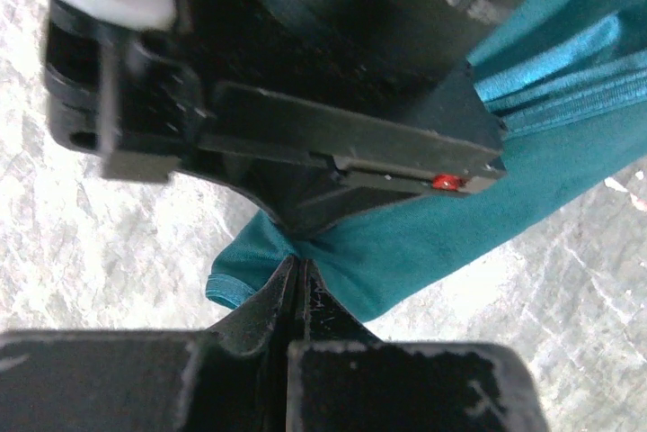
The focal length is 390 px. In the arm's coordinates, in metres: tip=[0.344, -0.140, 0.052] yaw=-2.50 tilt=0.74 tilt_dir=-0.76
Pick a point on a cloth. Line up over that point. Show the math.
Cloth: pixel (586, 65)
Going straight down, the gripper lands at: (318, 241)
Error right in the picture ~ 0.097 m
Error up in the picture ~ 0.073 m
Picture right, in the arm's axes = (cos(yaw), sin(yaw)) = (cos(-2.50), sin(-2.50)) = (-0.801, -0.598)
Picture up, in the arm's axes = (-sin(yaw), cos(yaw)) = (0.598, -0.801)
Move = error right * picture right + error up * picture up = 0.097 * (-0.801, -0.598) + 0.073 * (0.598, -0.801) = (-0.034, -0.116) m
Goal = tip + move = (0.344, -0.140) + (-0.034, -0.116) = (0.310, -0.256) m
Distance to move = sqrt((-0.034)**2 + (-0.116)**2) = 0.121 m
Lined up before the move (within 0.02 m)? 0.121 >= 0.02, so no
